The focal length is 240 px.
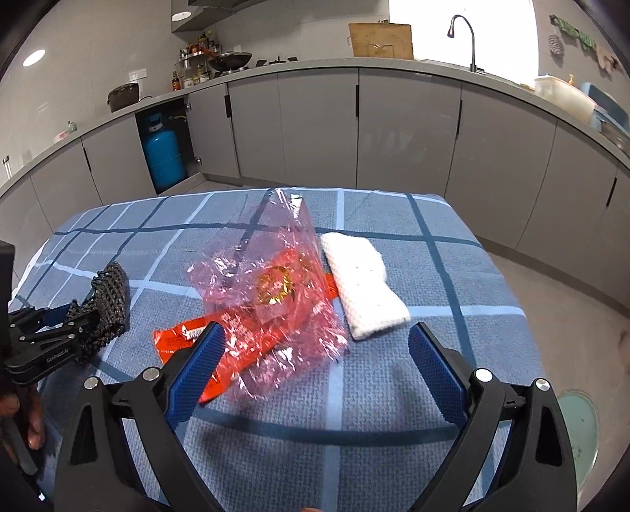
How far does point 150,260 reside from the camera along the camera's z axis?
0.250 m

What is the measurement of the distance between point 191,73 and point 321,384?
2.507m

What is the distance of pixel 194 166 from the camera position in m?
1.706

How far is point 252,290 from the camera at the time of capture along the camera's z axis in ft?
0.533

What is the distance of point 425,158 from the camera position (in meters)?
0.887

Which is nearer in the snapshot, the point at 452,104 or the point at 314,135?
the point at 452,104

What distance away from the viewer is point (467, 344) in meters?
0.160

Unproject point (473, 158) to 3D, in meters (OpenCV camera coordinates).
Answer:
(0.635, -0.402, 0.765)

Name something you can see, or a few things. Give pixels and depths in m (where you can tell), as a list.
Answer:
- round green lid (579, 418)
- mesh (110, 299)
- blue gas bottle (163, 158): 1.416 m
- red wrapper (177, 339): 0.163 m

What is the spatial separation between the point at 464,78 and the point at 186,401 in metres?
1.062

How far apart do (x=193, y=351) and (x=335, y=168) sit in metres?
1.175

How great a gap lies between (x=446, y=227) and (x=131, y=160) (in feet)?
5.576

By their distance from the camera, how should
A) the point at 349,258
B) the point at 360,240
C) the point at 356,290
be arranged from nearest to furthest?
the point at 356,290 < the point at 349,258 < the point at 360,240

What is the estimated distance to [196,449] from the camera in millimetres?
109

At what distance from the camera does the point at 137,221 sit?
0.332 m

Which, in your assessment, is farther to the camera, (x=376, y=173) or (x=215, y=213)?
(x=376, y=173)

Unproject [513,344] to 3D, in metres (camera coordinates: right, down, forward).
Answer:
(0.173, 0.075, 0.149)

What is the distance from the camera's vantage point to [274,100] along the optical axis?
1052 mm
